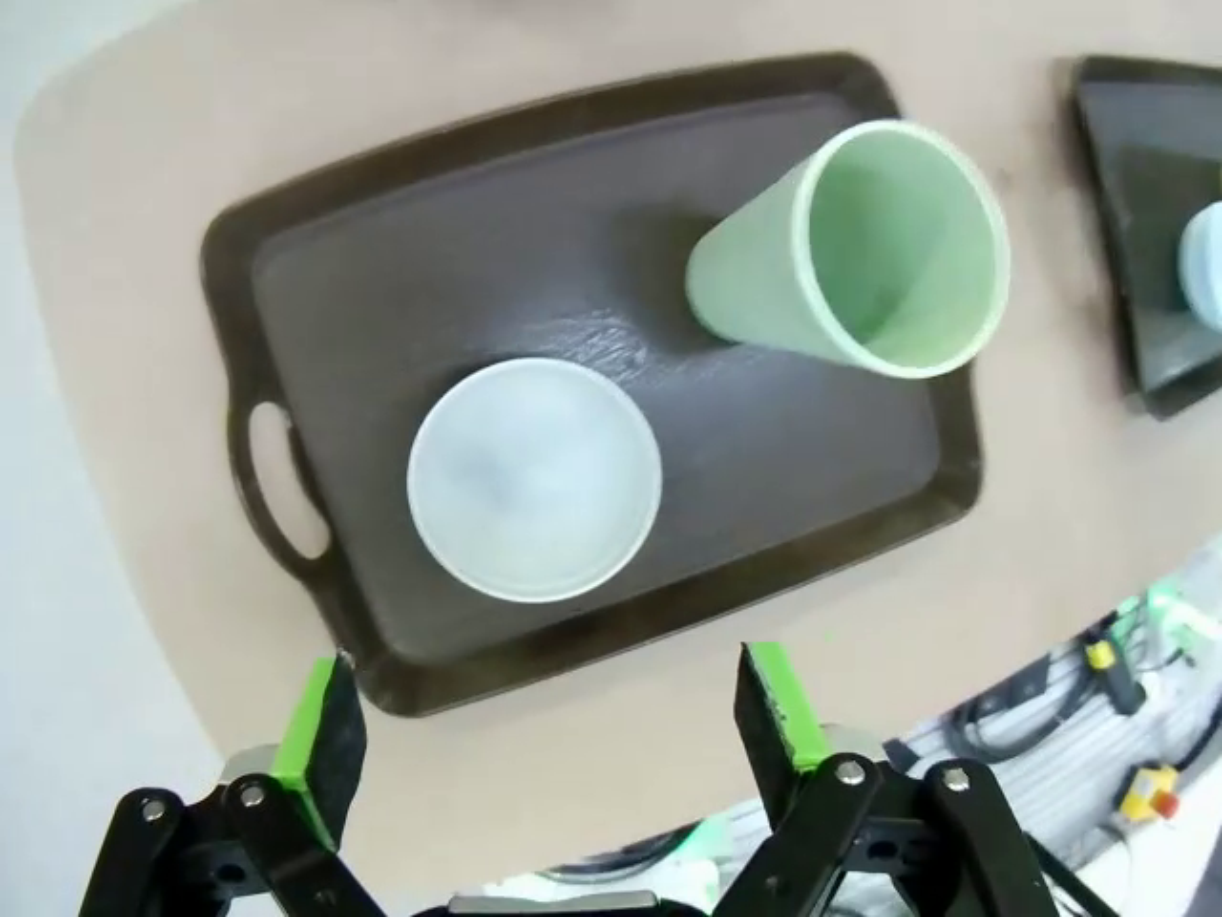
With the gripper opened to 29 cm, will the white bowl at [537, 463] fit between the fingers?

Yes.

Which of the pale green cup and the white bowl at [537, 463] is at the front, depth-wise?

Closer: the pale green cup

